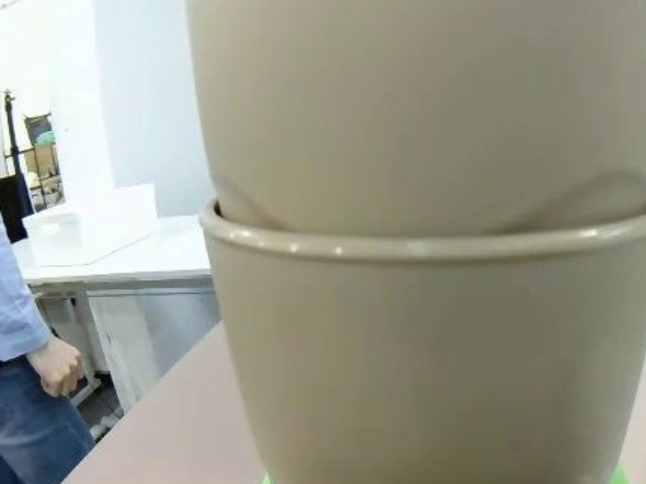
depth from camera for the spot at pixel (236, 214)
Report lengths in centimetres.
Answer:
About 7.5cm.
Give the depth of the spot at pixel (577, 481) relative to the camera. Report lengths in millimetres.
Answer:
About 76mm.
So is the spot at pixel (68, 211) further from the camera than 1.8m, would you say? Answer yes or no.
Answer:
no
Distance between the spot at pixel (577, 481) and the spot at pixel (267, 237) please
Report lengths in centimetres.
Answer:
Around 6.3cm, point to point.
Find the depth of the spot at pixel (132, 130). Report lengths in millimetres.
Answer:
Maybe 2059mm.
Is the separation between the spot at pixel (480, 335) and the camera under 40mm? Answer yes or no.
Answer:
no
